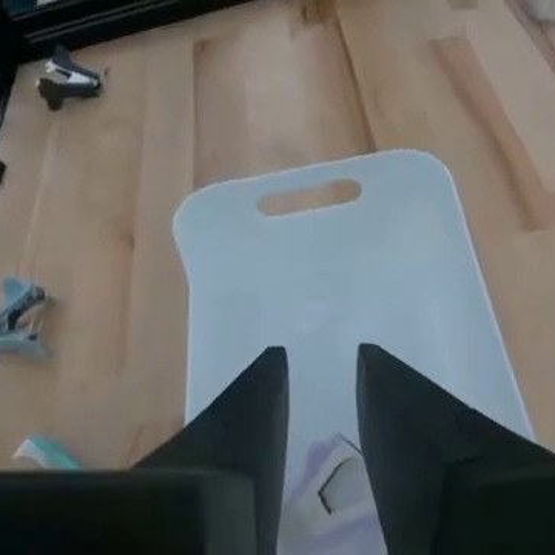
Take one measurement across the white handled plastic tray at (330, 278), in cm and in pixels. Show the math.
True size ≈ 17.5 cm
Opposite edges: (188, 348), (484, 288)
Apparent size = √((484 - 188)² + (348 - 288)²) = 302 px
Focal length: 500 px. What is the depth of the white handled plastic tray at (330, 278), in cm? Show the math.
Distance = focal length × true size / apparent size = 500 × 17.5 / 302 = 29.0 cm
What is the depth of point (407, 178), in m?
0.252
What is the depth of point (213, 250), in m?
0.280
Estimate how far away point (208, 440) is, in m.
0.065
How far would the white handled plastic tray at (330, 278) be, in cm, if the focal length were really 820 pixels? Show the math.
Distance = focal length × true size / apparent size = 820 × 17.5 / 302 = 47.5 cm
